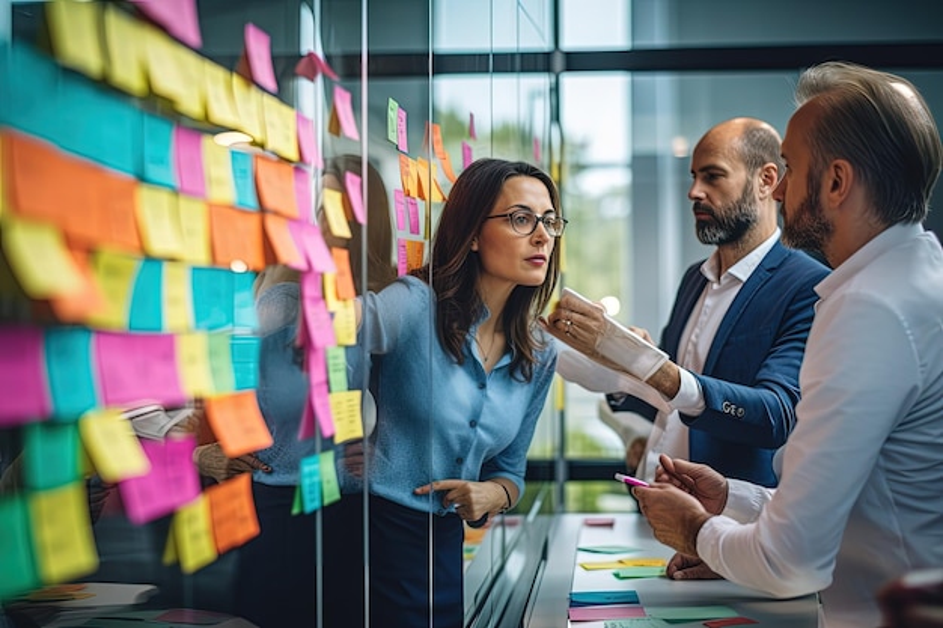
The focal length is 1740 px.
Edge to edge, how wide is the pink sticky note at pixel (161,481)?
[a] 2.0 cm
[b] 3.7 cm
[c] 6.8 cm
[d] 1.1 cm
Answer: [c]
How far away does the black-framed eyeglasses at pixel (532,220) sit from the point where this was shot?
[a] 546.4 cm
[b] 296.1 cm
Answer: [b]
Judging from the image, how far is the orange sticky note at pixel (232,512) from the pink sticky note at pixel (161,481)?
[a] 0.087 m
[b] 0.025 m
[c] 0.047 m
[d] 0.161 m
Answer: [d]
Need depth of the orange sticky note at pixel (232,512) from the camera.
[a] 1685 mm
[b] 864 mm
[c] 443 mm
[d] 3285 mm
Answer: [a]
